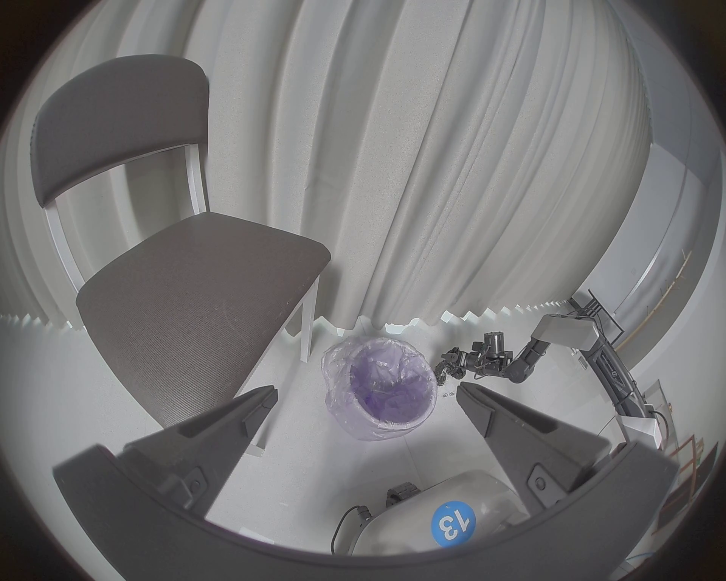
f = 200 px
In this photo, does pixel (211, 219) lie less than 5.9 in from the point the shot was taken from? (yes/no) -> no
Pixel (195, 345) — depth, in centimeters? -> 16.9
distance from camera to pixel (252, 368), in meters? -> 0.198
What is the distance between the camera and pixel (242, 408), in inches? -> 2.6
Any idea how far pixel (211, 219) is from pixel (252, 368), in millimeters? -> 384
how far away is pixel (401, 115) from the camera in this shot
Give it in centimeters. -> 34.0
